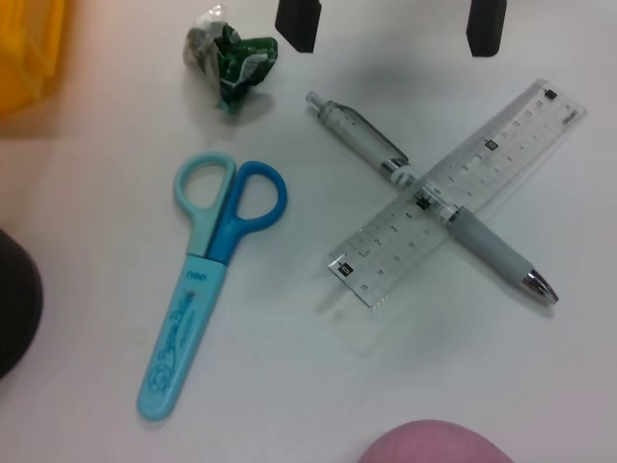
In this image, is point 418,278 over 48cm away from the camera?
no
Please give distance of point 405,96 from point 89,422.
21.1cm
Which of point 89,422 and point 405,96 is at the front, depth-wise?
point 89,422
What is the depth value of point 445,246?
26.8cm
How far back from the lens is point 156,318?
25.5cm
